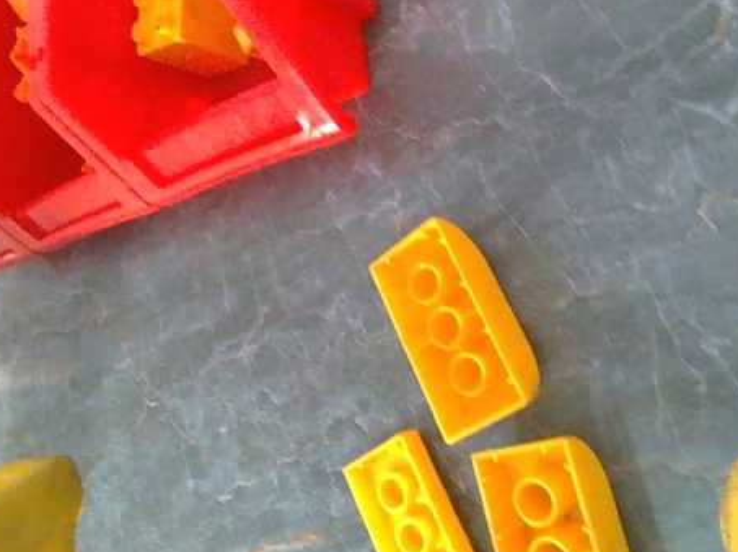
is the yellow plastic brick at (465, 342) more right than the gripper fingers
yes

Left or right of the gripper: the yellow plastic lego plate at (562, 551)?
right

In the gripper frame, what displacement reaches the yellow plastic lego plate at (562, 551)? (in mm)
45 millimeters to the right, then 81 millimeters down, then 54 millimeters forward

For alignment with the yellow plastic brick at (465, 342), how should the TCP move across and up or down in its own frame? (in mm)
19 millimeters to the right, then 40 millimeters down

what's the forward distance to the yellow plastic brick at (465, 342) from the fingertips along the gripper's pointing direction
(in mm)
roughly 96 millimeters

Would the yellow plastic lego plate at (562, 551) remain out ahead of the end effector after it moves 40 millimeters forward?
yes

